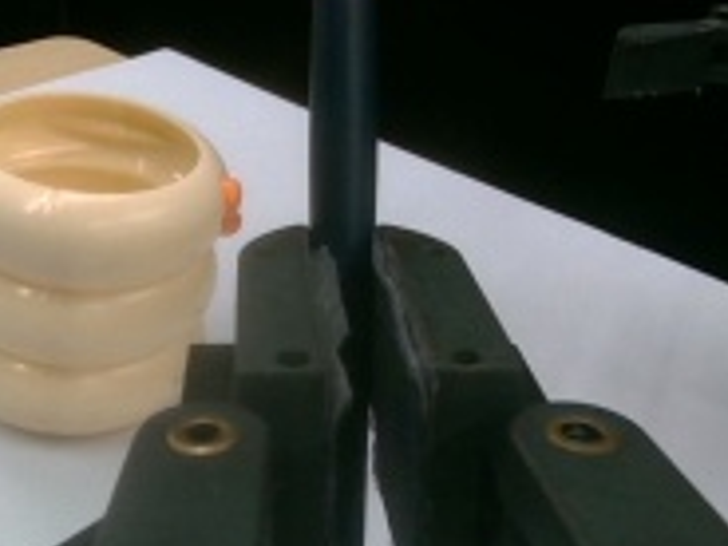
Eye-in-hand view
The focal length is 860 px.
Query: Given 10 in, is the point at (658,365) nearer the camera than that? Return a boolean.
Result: false
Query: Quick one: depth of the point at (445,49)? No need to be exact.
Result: Depth: 41 in.
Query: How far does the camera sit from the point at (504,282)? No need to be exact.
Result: The point at (504,282) sits about 19 in away.
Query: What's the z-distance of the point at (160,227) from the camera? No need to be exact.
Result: 11 in from the camera.
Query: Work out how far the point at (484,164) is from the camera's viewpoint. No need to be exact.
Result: The camera is 43 in from the point at (484,164).
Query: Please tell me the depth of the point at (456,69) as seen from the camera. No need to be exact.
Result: Around 41 in.
